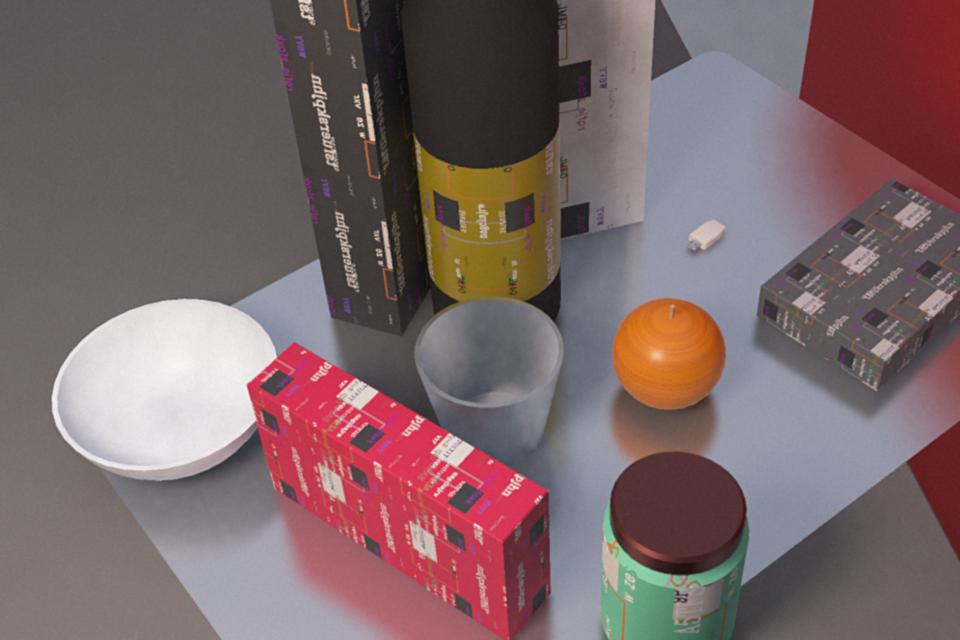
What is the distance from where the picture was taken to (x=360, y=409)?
72.2cm

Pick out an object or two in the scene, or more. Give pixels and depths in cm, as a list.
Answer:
- plug [706,235]: 93.7 cm
- box [405,489]: 69.3 cm

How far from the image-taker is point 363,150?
780 millimetres

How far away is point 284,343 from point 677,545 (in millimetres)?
353

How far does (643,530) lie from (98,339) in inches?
15.32

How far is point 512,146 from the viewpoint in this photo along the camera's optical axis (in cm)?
76.1

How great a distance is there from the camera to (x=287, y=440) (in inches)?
29.60

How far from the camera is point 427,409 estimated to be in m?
0.849

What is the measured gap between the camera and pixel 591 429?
831mm

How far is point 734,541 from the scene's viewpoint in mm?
642

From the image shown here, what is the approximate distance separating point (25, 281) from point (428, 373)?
0.336 m

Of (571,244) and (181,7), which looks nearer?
(571,244)

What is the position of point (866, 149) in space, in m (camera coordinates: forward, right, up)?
(1.001, 0.291, 0.128)

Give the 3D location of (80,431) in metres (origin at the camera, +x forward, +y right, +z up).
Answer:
(0.815, -0.245, -0.068)

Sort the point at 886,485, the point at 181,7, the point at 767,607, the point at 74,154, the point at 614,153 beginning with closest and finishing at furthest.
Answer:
the point at 767,607
the point at 886,485
the point at 614,153
the point at 74,154
the point at 181,7

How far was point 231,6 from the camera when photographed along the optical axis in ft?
3.861

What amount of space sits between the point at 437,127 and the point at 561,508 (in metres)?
0.236

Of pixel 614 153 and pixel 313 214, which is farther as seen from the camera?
pixel 614 153
